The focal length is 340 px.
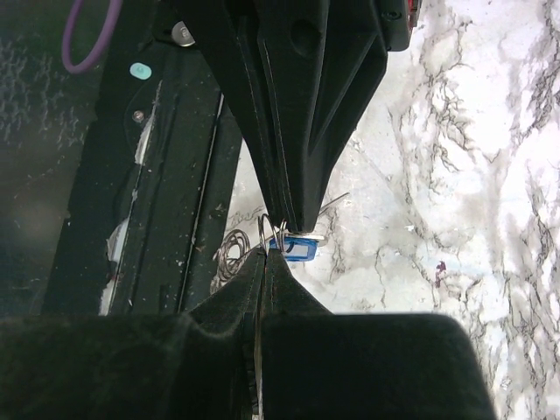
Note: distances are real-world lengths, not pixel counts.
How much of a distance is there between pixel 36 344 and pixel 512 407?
15.27 inches

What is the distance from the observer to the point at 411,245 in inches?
12.84

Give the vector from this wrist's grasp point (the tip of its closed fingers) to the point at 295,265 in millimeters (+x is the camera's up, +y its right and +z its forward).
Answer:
(-30, 18, 174)

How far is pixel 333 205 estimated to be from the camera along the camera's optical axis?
0.333m

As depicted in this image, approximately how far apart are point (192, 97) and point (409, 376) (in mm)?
366

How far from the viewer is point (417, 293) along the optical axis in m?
0.319

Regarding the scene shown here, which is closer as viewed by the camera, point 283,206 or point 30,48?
point 283,206

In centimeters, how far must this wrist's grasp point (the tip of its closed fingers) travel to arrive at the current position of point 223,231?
19.0

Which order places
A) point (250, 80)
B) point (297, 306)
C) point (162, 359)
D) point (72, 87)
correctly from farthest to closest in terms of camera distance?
1. point (72, 87)
2. point (250, 80)
3. point (297, 306)
4. point (162, 359)

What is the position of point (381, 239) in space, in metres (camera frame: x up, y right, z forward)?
(-0.026, 0.095, 0.327)

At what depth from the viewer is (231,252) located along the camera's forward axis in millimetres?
327

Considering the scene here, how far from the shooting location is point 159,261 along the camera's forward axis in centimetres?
32.7

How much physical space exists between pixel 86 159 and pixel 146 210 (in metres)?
0.081

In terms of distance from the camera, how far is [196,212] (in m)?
0.336

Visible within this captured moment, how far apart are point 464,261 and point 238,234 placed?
21.6cm

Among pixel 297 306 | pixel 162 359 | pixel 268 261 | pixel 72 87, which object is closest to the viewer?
pixel 162 359

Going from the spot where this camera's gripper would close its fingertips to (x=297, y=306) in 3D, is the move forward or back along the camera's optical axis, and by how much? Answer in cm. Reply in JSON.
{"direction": "back", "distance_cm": 6.6}

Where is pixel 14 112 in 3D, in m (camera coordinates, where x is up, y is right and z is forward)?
(0.103, -0.275, 0.347)

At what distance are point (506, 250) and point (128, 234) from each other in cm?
36.3

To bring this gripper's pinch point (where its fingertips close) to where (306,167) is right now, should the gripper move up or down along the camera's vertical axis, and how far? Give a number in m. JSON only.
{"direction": "up", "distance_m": 0.035}

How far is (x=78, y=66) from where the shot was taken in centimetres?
35.5

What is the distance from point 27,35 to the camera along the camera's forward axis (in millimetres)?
361

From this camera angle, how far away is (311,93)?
0.100 meters

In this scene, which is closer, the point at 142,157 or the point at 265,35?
the point at 265,35

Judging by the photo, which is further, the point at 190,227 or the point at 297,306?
the point at 190,227

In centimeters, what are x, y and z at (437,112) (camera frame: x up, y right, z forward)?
(10.3, 15.9, 34.9)

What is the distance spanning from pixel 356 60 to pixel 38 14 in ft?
1.347
